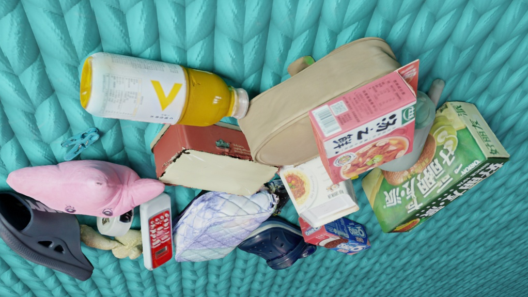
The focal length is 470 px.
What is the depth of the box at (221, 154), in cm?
66.3
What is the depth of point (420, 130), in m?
0.66
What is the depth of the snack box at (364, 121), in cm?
53.0
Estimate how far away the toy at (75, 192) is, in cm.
61.9
